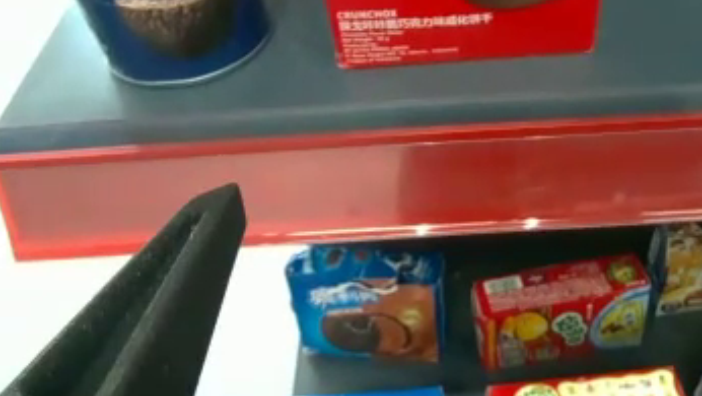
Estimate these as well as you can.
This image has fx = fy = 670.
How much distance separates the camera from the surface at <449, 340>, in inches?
Around 24.6in
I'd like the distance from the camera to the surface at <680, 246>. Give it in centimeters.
Around 53.8cm
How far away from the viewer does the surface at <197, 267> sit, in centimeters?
Around 11.1cm
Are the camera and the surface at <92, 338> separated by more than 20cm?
No
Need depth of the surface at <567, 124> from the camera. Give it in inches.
Around 8.9in
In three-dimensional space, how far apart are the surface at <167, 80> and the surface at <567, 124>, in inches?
Around 5.9in
